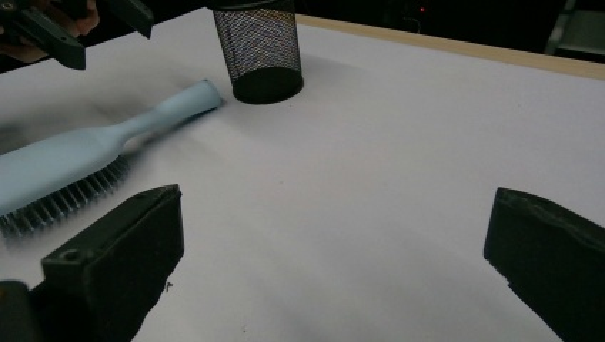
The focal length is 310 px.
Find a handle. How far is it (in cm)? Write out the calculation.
Location: (196, 100)
Edge pixels: (122, 137), (215, 90)
Size in pixels = sqrt((215 - 122)^2 + (137 - 90)^2) = 104 px
Real size: about 10.3 cm
Distance = focal length * real size / size in pixels = 310 * 10.3 / 104 = 30.7 cm
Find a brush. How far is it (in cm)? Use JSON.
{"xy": [62, 171], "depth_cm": 22.7}
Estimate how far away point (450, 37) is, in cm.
144.4
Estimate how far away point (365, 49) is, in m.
0.411
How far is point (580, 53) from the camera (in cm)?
128.7
